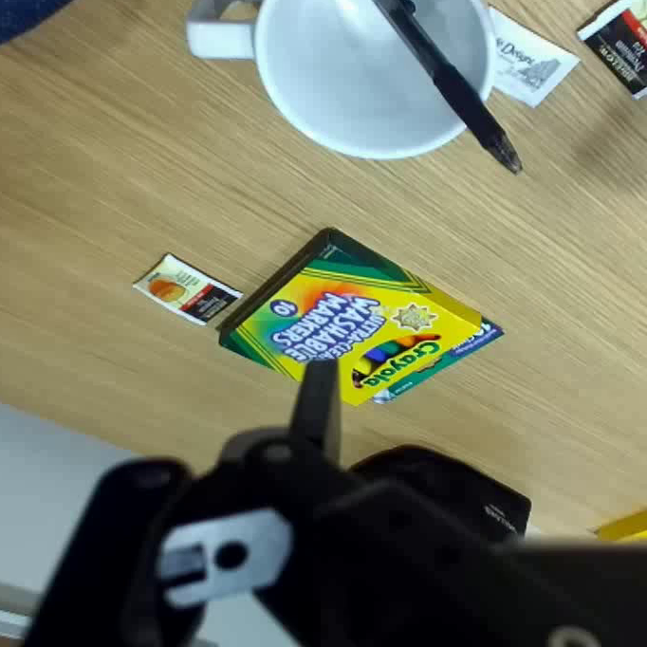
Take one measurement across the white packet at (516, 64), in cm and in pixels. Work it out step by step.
True size ≈ 3.6 cm
Opposite edges: (500, 93), (535, 33)
Size in the image = sqrt((535 - 500)^2 + (93 - 33)^2) = 69 px
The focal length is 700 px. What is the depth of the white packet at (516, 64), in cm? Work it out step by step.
Depth = focal length * true size / size in the image = 700 * 3.6 / 69 = 36.5 cm
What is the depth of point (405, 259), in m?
0.50
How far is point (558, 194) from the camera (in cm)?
44.2
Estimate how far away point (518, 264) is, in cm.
49.5
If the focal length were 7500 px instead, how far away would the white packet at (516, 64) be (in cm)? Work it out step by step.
Depth = focal length * true size / size in the image = 7500 * 3.6 / 69 = 391.3 cm
